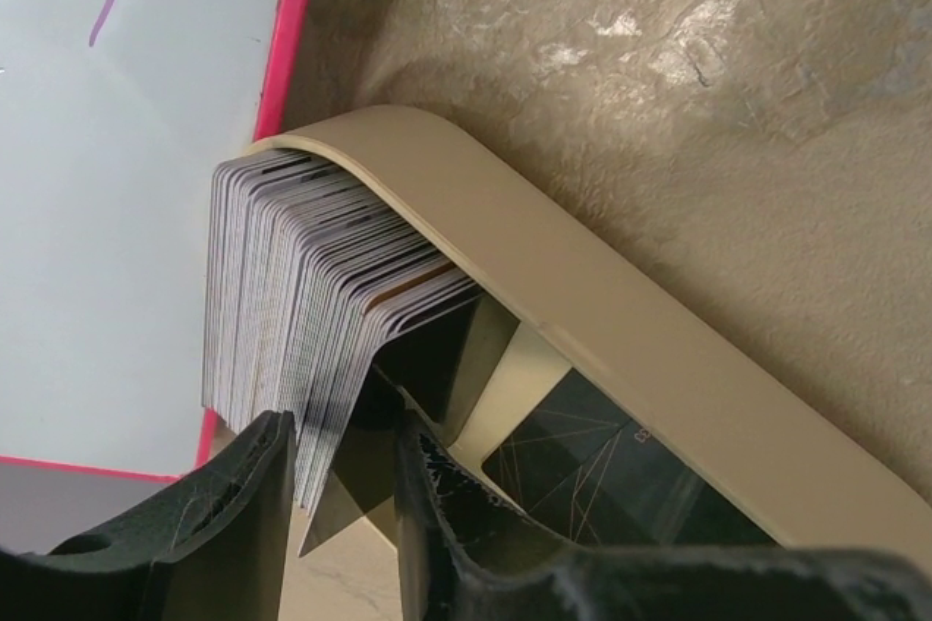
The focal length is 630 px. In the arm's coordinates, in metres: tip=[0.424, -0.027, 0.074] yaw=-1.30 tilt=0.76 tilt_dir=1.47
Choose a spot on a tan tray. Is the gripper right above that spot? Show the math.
Tan tray: pixel (752, 438)
Spot straight below the gripper: (342, 423)
Error right in the picture ≈ 0.075 m
Error up in the picture ≈ 0.025 m (as if seen from straight overhead; perspective puts the point's pixel below the landing spot)
Picture right, in the arm's axes = (cos(yaw), sin(yaw)) = (cos(-1.30), sin(-1.30)) = (0.267, -0.964)
Picture up, in the arm's axes = (-sin(yaw), cos(yaw)) = (0.964, 0.267)
Move = error right · picture right + error up · picture up = 0.075 · (0.267, -0.964) + 0.025 · (0.964, 0.267) = (0.044, -0.066) m
Goal = tip + move = (0.424, -0.027) + (0.044, -0.066) = (0.468, -0.093) m
Length of the move = √(0.044² + (-0.066)²) = 0.079 m
Lined up (within 0.02 m)? 0.079 ≥ 0.02, so no
